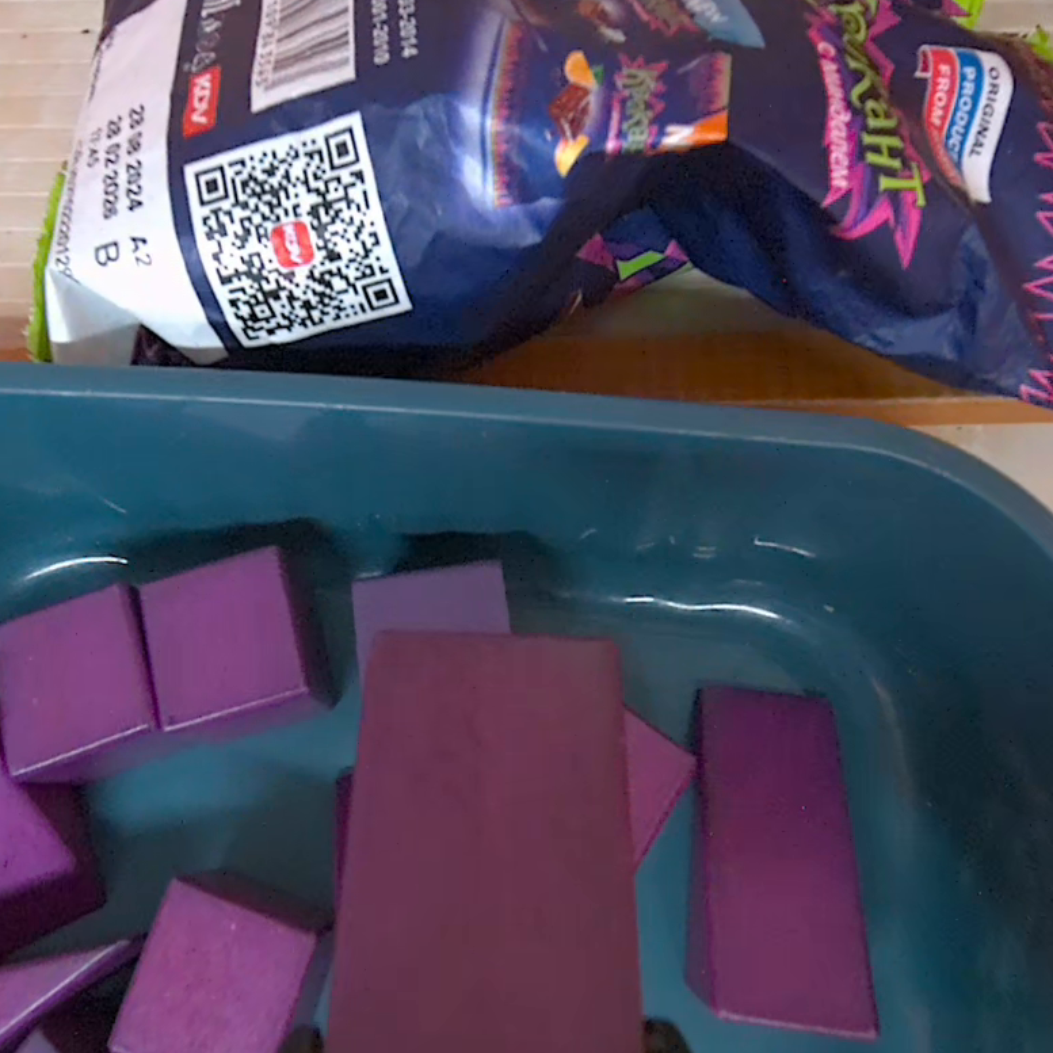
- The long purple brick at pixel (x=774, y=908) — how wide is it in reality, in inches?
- approx. 1.2 in
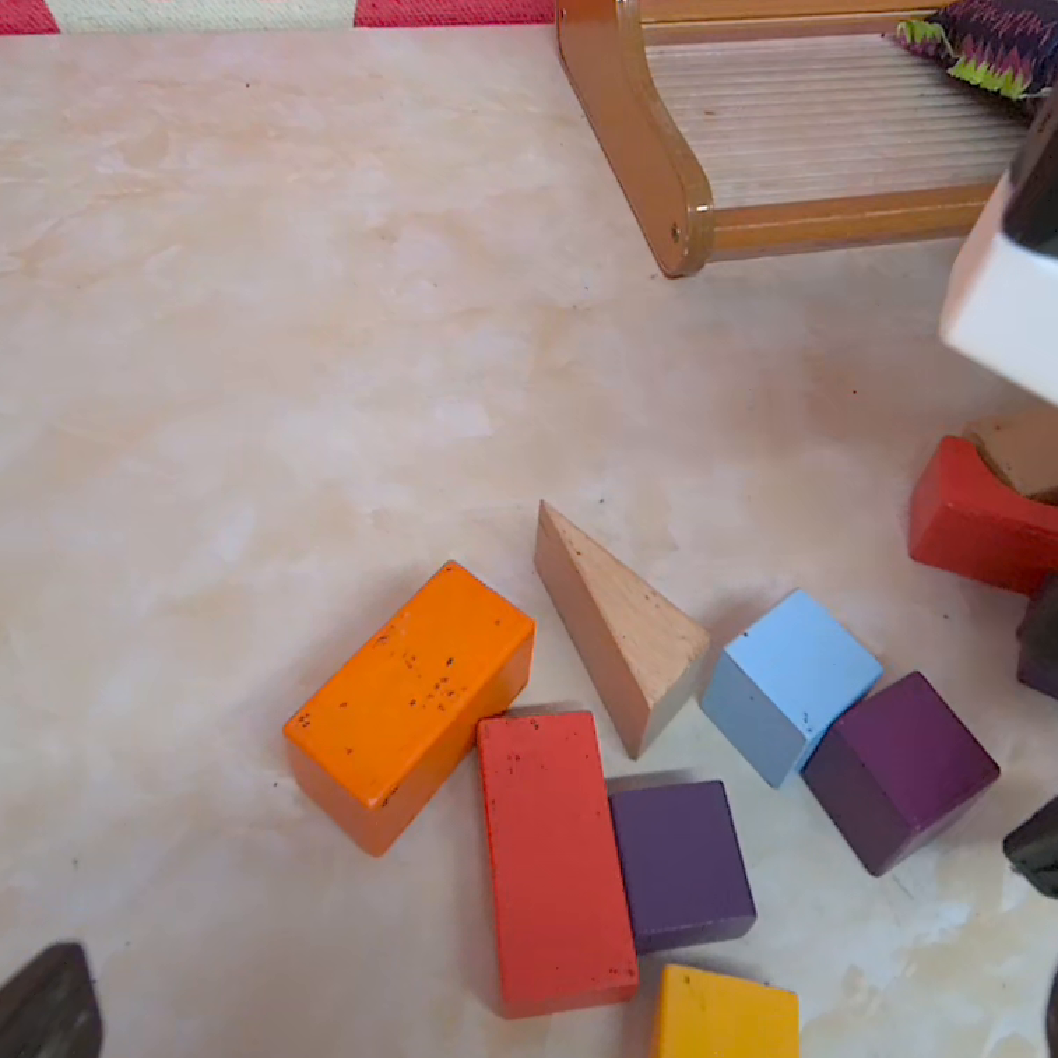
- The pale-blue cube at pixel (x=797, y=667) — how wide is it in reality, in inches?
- approx. 1.6 in
